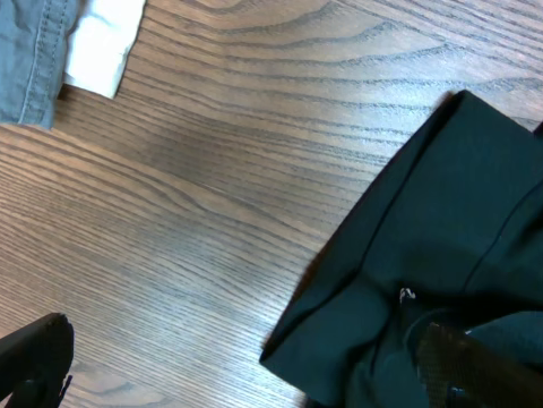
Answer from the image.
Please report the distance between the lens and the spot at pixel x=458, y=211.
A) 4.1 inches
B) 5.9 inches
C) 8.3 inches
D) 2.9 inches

C)

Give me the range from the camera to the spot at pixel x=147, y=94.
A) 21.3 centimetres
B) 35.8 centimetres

A)

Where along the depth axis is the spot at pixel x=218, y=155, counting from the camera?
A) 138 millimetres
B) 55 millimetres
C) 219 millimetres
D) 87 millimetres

C)

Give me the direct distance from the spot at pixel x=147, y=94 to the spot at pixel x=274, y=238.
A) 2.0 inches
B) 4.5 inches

B)

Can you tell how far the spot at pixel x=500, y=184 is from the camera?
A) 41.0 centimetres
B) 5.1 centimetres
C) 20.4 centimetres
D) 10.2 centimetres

C)

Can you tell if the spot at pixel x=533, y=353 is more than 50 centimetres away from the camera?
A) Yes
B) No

B)

